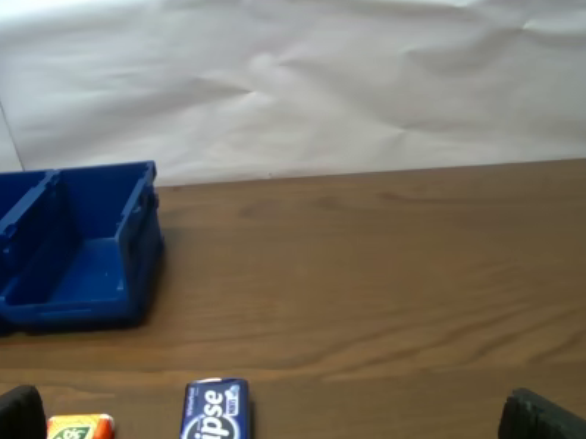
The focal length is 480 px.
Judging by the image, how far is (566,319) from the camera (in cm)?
37.1

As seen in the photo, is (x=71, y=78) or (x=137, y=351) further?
(x=71, y=78)

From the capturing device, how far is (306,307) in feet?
1.290

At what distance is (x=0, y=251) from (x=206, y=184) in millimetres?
303

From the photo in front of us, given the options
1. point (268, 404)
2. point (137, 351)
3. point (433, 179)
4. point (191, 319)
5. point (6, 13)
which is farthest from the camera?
point (433, 179)

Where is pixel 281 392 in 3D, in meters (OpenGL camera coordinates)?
(-0.008, -0.115, -0.314)

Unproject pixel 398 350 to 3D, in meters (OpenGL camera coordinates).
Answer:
(0.076, -0.095, -0.347)

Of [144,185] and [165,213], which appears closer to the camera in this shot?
[144,185]

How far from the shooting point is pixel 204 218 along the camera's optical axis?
54.1 cm

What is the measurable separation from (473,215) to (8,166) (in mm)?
556

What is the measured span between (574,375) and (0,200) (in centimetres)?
51.6

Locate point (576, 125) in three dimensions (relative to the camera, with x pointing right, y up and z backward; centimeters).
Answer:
(36.5, 12.1, -63.7)

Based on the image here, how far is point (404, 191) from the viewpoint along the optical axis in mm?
586

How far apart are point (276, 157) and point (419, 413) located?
15.20 inches

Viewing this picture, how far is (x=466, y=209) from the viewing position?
1.767ft

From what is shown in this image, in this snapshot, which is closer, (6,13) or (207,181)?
(6,13)

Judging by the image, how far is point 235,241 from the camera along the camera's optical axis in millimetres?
492

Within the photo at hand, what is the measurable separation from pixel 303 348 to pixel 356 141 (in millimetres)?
332

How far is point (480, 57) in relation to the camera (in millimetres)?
583

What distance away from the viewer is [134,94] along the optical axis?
557 mm

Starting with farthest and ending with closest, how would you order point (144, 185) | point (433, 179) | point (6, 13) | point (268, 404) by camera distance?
point (433, 179) → point (6, 13) → point (144, 185) → point (268, 404)

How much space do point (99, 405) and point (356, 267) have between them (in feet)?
0.799

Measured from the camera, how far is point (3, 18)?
50.7 centimetres
